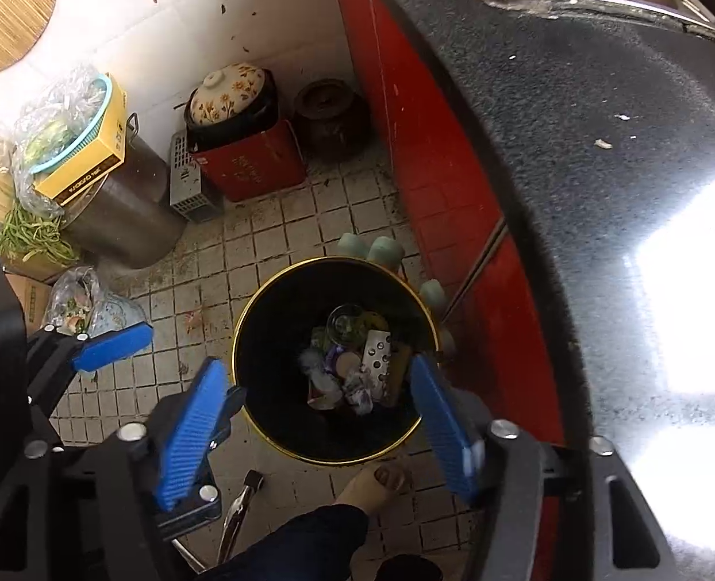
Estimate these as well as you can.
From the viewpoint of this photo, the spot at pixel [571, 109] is 5.4in away.
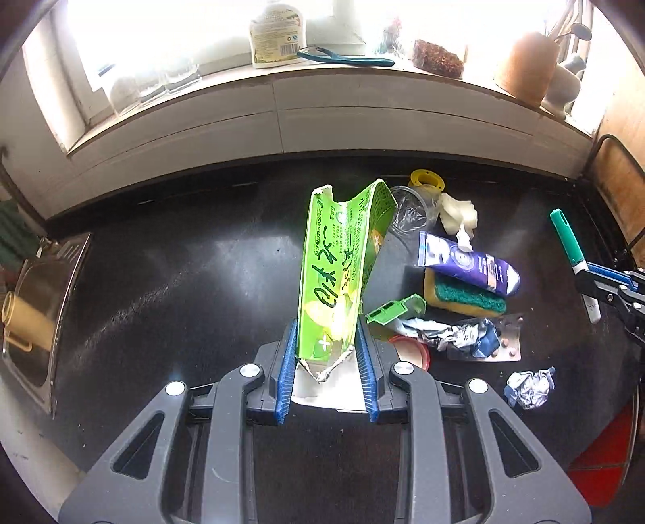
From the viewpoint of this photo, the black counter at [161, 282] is 11.3in away.
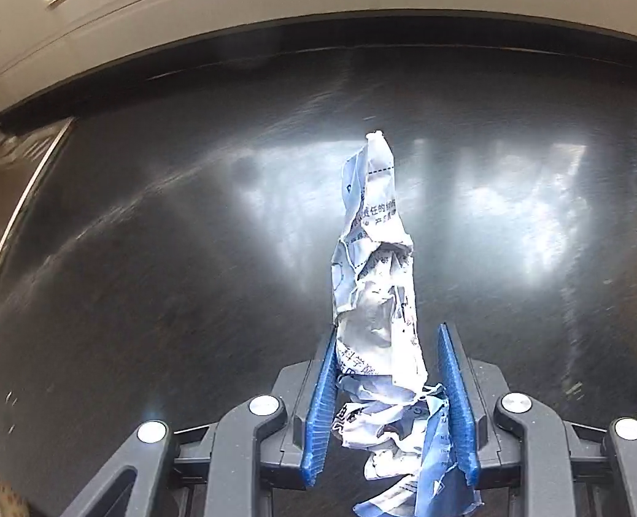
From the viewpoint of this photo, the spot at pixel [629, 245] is 8.1in away.
